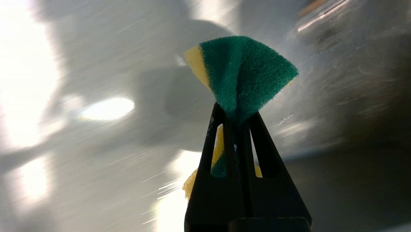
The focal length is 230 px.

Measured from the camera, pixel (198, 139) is 0.184 m away.
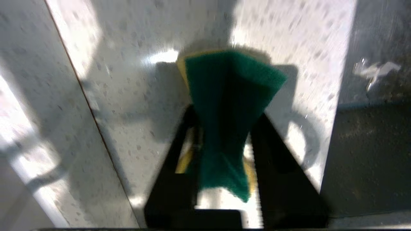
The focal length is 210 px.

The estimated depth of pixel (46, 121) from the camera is 0.103 m.
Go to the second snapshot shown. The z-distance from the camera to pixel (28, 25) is 0.095 m.
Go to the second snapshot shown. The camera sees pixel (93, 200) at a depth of 0.132 m.
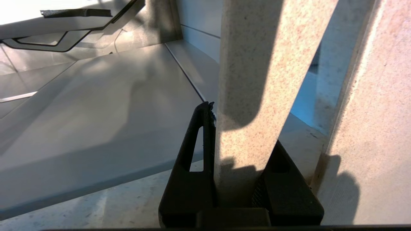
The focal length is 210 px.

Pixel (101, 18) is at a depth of 0.535 m.
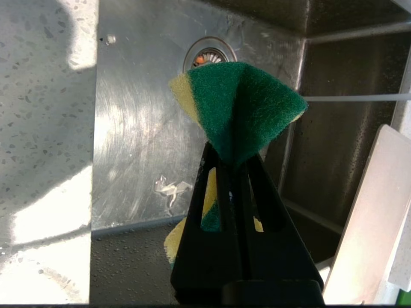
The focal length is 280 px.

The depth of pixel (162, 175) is 0.470 m.
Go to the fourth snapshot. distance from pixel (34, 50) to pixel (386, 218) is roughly 0.597 m
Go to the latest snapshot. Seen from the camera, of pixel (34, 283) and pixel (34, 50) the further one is pixel (34, 283).
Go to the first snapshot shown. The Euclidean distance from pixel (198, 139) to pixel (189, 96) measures 0.035 m.
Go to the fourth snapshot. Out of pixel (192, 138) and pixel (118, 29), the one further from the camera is pixel (192, 138).
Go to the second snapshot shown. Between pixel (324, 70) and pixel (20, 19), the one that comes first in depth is pixel (20, 19).
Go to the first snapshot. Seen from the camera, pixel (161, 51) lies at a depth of 0.161 m.
